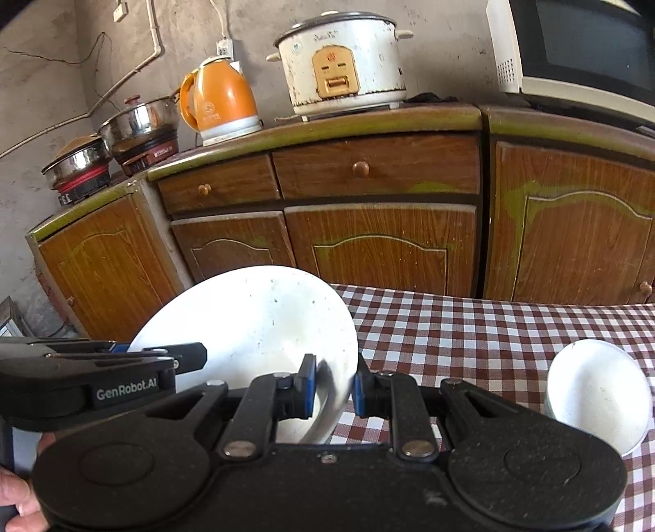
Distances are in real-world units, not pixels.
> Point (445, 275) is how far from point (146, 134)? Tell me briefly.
Straight-line distance, point (146, 134) to point (445, 275): 0.929 meters.
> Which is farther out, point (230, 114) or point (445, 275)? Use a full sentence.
Of point (230, 114) and point (445, 275), the camera is farther from point (230, 114).
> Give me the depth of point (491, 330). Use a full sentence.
The distance between the lens and point (491, 330) is 0.349 meters.
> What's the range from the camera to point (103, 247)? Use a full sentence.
In this image, the depth of point (103, 247) is roughly 0.674 meters.
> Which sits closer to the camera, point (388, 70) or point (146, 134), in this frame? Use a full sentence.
Of point (388, 70) and point (146, 134), nearest the camera position is point (388, 70).
